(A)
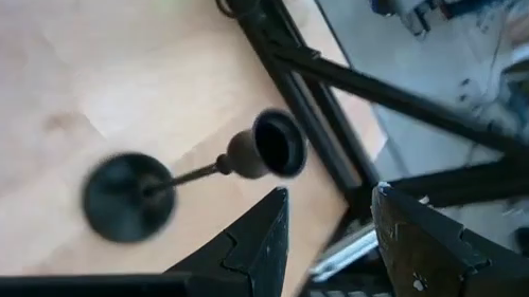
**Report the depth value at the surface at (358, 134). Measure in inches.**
20.1 in.

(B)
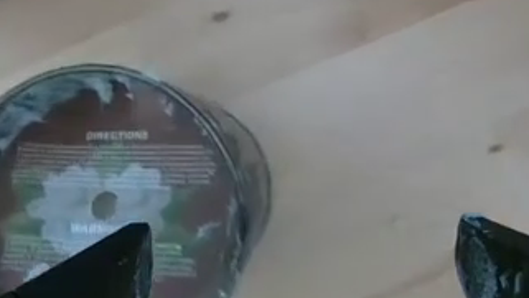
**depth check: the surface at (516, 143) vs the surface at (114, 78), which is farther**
The surface at (516, 143).

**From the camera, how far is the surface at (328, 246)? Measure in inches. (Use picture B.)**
8.1 in.

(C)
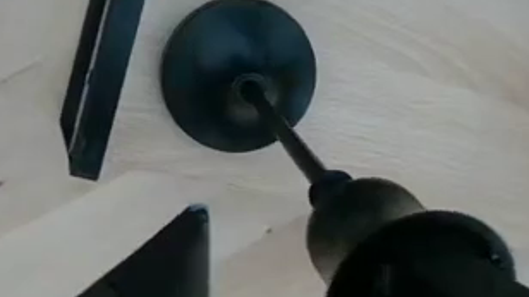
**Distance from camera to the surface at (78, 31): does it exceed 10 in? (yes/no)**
Yes.

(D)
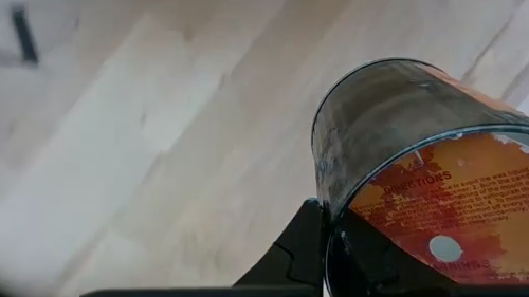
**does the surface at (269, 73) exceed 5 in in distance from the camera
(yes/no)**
Yes.

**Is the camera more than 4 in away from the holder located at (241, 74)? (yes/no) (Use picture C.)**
Yes.

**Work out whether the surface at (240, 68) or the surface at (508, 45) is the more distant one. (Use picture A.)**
The surface at (508, 45).

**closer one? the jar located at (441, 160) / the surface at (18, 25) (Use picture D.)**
The jar located at (441, 160).

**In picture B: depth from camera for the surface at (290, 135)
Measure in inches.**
8.2 in.

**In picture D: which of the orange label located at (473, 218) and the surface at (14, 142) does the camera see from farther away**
The surface at (14, 142).

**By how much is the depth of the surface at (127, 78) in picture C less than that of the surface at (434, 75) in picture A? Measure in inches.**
116.8 in.

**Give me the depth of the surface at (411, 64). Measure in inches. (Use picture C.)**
11.1 in.

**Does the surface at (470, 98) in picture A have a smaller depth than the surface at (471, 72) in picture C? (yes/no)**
No.

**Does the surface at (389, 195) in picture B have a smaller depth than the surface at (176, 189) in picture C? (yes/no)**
Yes.

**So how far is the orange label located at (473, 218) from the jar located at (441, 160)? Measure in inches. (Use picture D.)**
0.9 in.

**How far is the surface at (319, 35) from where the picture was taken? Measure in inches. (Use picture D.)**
13.0 in.

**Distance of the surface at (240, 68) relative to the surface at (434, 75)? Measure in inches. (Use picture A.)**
131.6 in.

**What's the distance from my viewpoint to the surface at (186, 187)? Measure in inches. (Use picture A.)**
12.1 in.

